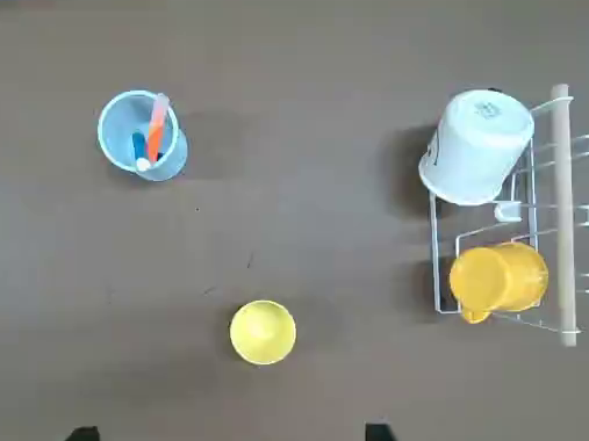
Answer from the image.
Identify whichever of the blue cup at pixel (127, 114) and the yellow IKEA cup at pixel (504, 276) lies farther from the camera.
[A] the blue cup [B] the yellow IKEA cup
[A]
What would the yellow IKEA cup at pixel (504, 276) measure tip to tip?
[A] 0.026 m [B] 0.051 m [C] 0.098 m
[C]
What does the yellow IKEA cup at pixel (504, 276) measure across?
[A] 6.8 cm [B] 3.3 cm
[A]
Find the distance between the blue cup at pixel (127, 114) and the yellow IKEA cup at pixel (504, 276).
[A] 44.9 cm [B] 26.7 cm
[A]
